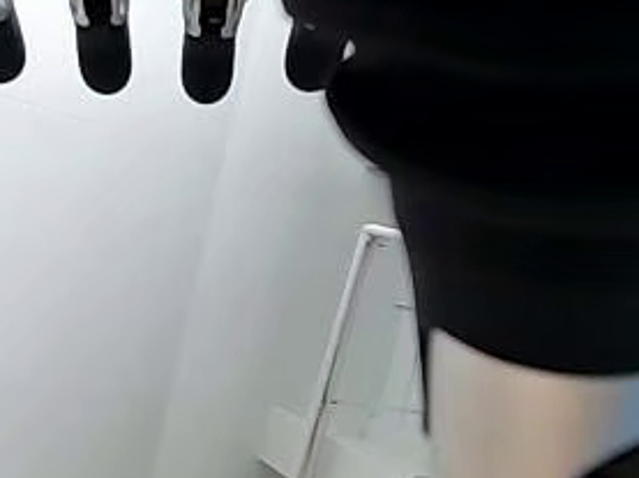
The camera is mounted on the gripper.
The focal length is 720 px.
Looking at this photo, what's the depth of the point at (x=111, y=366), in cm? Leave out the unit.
112.6

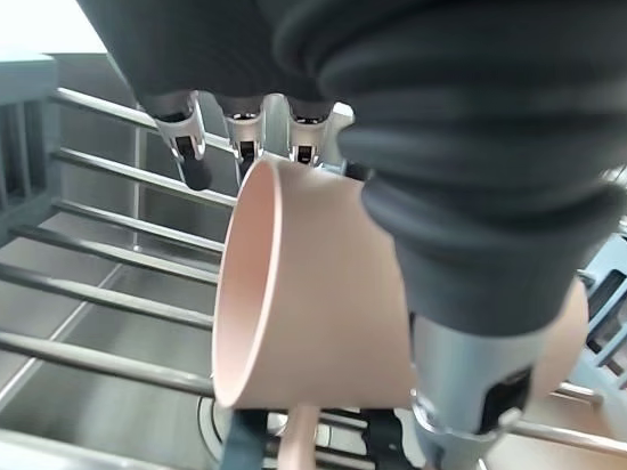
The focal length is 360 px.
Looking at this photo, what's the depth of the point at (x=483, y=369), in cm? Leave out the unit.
6.4

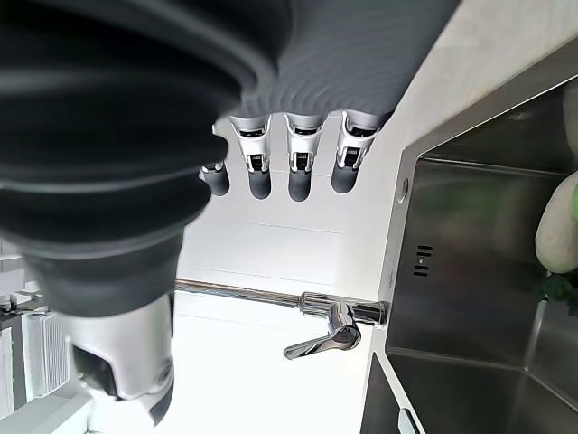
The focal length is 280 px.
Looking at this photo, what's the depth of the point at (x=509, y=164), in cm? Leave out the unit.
35.9

